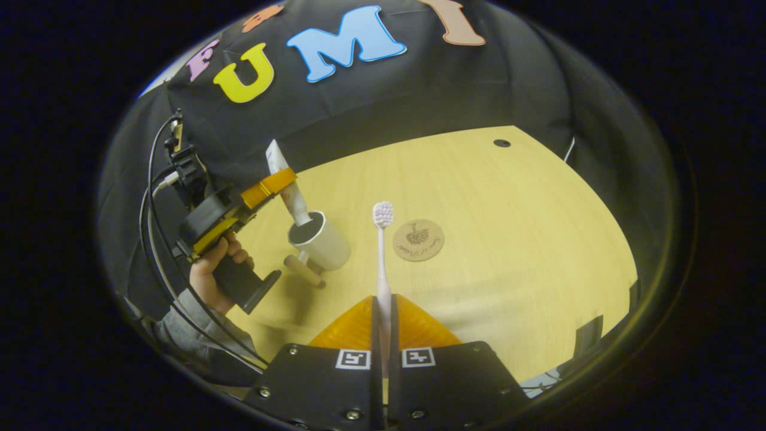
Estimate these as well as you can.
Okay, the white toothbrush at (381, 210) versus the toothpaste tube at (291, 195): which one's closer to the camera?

the white toothbrush

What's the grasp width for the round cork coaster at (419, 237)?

0.091 metres

